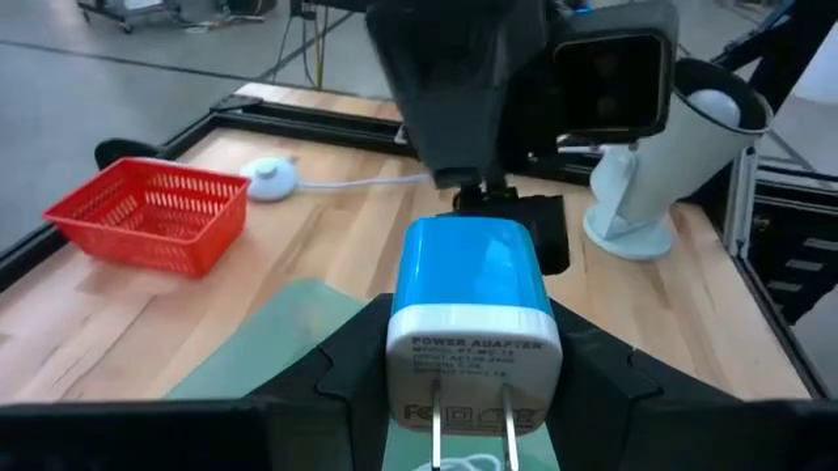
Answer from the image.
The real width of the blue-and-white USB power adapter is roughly 1.1 in.
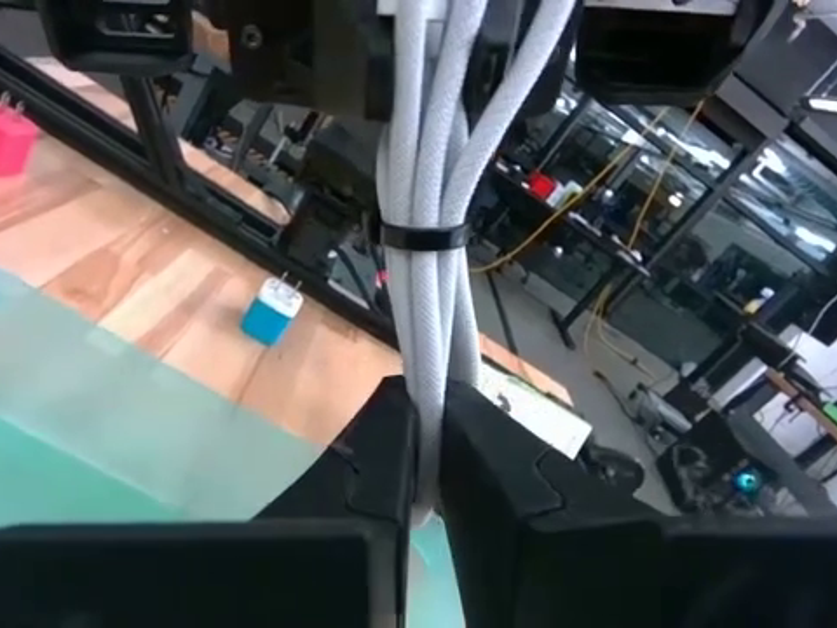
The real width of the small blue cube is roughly 1.3 in.
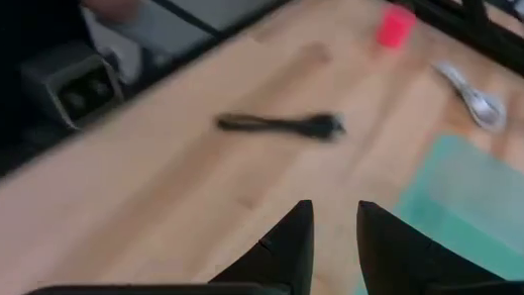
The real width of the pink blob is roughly 1.5 in.
